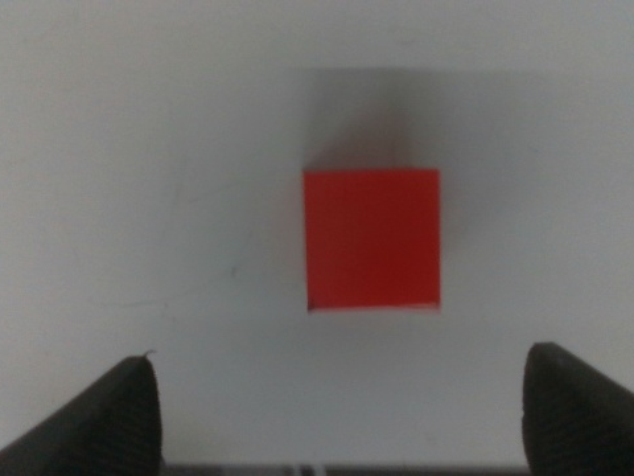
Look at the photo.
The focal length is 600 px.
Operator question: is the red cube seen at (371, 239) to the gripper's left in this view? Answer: No.
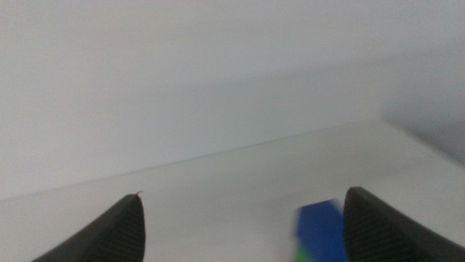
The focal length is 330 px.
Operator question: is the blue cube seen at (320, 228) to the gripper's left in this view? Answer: No.
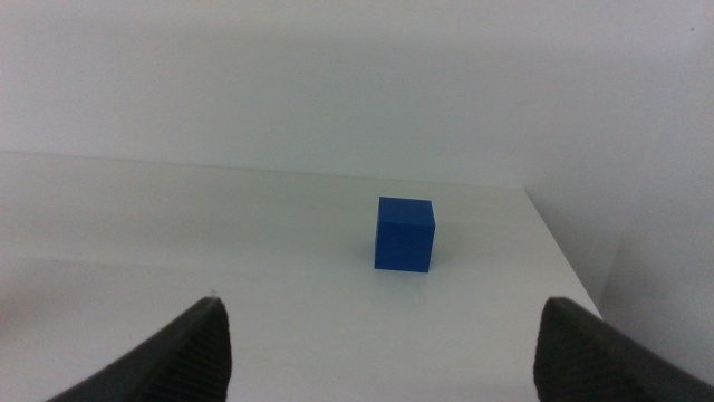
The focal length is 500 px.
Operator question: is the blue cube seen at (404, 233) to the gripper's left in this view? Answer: No.
